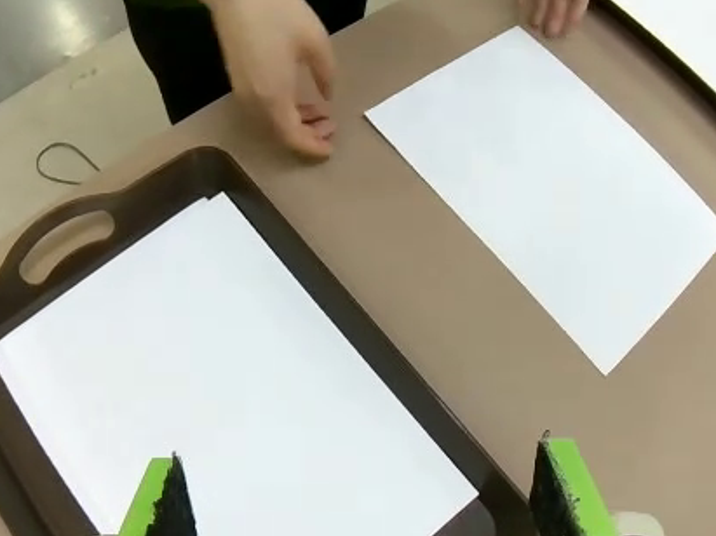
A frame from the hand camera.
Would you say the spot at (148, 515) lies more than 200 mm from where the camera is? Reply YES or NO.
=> NO
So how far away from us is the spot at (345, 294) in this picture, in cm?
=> It's roughly 43.9 cm from the lens.
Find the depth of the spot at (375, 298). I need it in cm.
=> Roughly 47.0 cm.
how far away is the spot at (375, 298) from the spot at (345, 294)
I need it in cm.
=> Just about 3.8 cm.
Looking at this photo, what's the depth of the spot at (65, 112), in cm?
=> It's about 151.5 cm away.
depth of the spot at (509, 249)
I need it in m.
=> The spot at (509, 249) sits about 0.495 m away.
